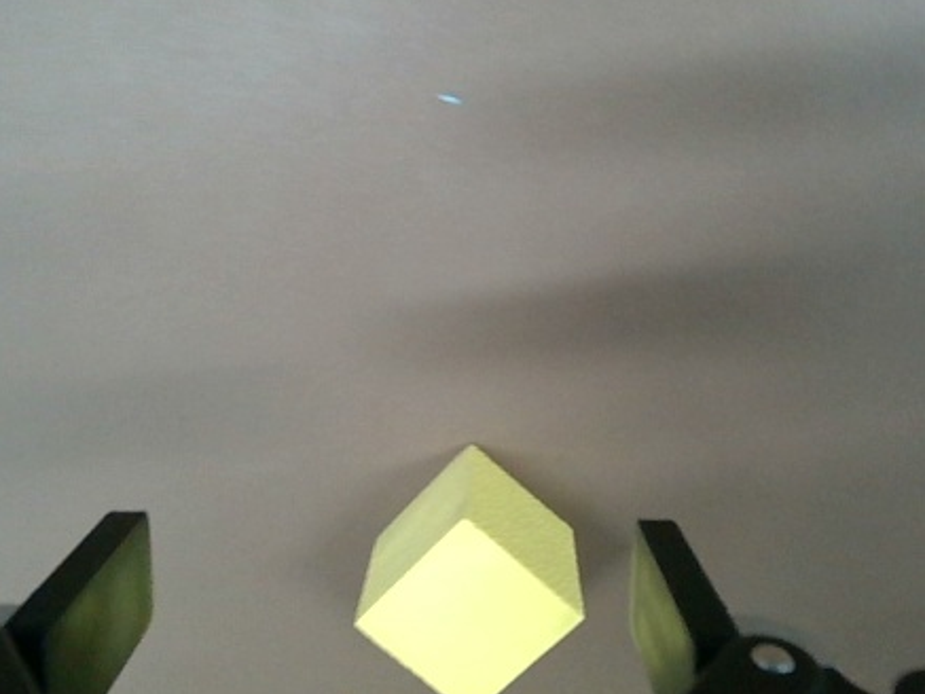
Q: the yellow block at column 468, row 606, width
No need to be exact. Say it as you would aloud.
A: nine centimetres
